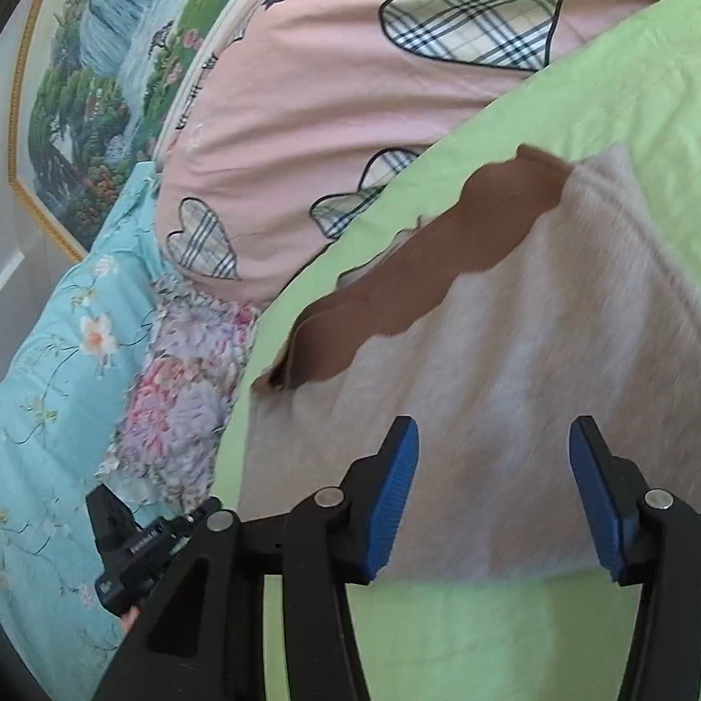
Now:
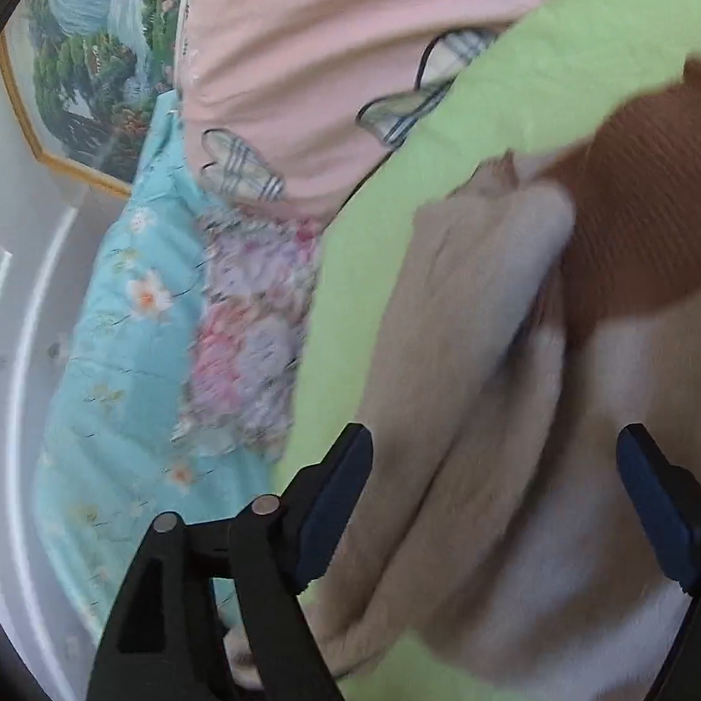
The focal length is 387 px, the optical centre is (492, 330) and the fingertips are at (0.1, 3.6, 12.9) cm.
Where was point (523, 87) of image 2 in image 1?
[432, 188]
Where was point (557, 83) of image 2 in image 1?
[453, 184]
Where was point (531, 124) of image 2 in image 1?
[433, 207]
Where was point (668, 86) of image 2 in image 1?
[508, 160]
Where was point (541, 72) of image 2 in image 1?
[444, 177]
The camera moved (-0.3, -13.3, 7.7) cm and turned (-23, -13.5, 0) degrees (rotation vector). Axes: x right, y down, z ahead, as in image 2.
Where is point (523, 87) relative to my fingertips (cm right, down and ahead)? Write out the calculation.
Same point in image 1: (432, 188)
Lens distortion: too large to triangulate
Depth: about 25.1 cm
Right of the camera: about 2.4 cm
Down from the camera: about -18.4 cm
From the fingertips = (right, down, depth) - fingertips = (2.4, -18.4, 25.1) - (0.1, 3.6, 12.9) = (2.3, -22.0, 12.2) cm
If I closed now, would that point be between the fingertips? no
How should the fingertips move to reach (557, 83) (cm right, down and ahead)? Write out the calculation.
Same point in image 1: (453, 184)
Lens distortion: too large to triangulate
Depth: about 22.6 cm
Right of the camera: about 4.5 cm
Down from the camera: about -17.1 cm
From the fingertips = (right, down, depth) - fingertips = (4.5, -17.1, 22.6) - (0.1, 3.6, 12.9) = (4.4, -20.7, 9.7) cm
If I closed now, would that point be between the fingertips? no
